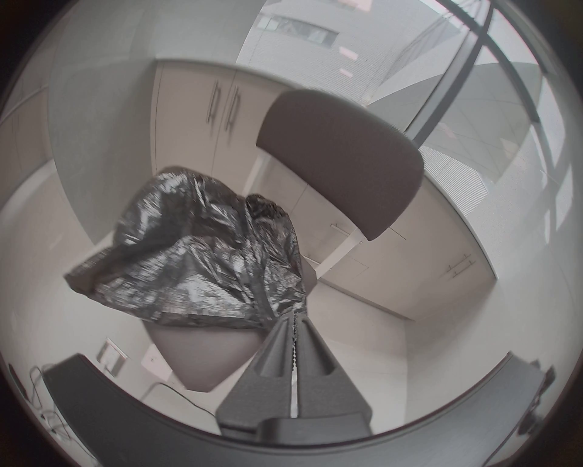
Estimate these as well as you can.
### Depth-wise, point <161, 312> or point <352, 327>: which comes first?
Point <161, 312>.

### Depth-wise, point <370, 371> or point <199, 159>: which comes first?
Point <199, 159>.

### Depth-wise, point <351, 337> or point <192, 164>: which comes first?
Point <192, 164>.

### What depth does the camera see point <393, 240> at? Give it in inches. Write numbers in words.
Twenty-two inches.

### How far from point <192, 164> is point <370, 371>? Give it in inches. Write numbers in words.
Fifty-five inches.

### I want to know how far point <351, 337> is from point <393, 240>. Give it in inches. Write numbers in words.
Twenty-four inches.

